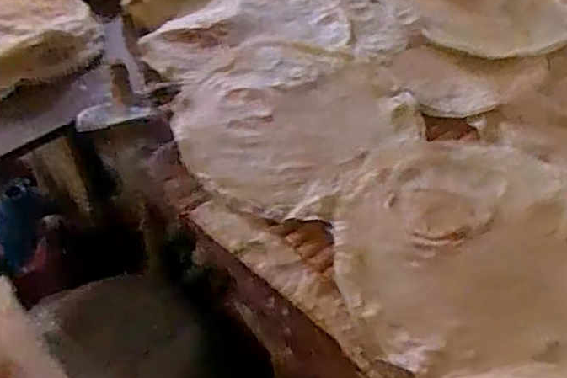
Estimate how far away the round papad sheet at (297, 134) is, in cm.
82.7
